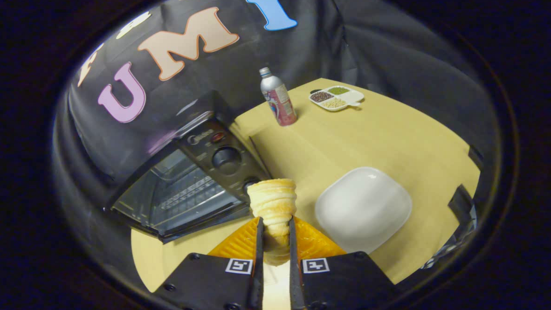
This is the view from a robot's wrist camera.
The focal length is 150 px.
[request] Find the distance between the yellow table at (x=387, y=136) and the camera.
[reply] approx. 278 millimeters
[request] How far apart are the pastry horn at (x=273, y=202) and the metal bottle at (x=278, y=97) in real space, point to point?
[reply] approx. 332 millimeters
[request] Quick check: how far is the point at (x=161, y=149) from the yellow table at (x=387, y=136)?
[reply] approx. 414 millimeters
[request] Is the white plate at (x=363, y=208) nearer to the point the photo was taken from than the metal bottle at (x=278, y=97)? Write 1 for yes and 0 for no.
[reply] 1
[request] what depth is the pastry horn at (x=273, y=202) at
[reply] approx. 128 millimeters
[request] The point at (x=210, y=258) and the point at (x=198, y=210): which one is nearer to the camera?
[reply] the point at (x=210, y=258)
